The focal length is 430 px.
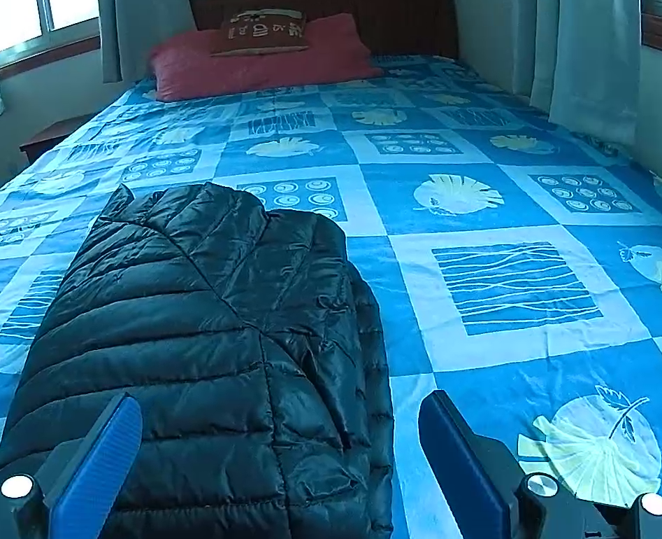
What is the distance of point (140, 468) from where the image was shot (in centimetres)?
17.0

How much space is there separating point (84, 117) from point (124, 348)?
6.621 feet

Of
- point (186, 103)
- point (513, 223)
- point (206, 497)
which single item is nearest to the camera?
point (206, 497)

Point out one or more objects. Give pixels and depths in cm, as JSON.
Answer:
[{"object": "bedspread", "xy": [525, 200], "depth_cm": 60.3}]

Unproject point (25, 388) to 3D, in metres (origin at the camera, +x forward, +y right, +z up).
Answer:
(0.232, -0.208, -0.081)

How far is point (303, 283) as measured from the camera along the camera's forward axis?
29.7 cm

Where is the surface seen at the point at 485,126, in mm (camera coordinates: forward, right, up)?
(924, 366, 333)

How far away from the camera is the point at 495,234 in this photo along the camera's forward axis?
523 mm

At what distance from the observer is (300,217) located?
0.377 meters

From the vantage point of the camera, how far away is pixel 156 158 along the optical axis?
0.830 m

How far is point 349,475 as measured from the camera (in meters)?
0.188

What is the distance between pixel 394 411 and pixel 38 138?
2036mm

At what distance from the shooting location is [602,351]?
348mm

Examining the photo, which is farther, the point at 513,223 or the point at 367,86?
the point at 367,86

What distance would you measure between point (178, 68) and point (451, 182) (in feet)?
4.046

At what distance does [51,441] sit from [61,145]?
116.3 centimetres

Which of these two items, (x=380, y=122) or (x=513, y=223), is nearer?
(x=513, y=223)

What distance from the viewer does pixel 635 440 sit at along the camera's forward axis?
0.266m
